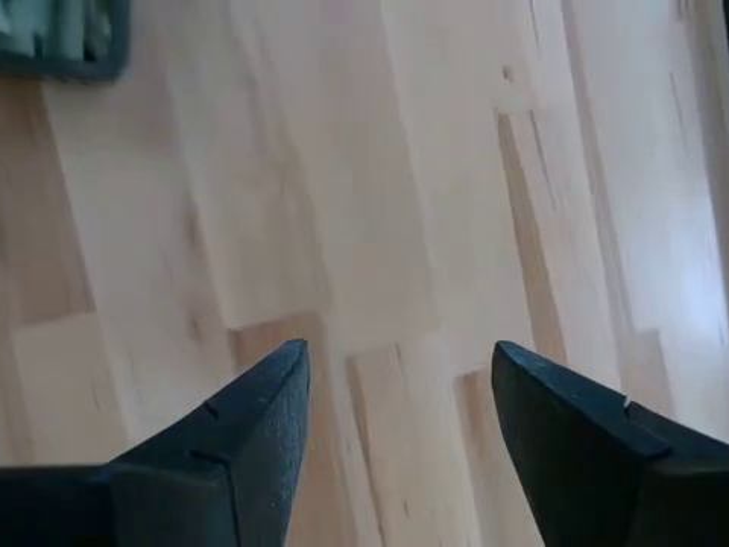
The point at <79, 360> — depth? Round it.

18 centimetres

The point at <126, 40> — depth? Round it.

16 centimetres

The bin @ <11, 34> — depth? Round it.

14 centimetres

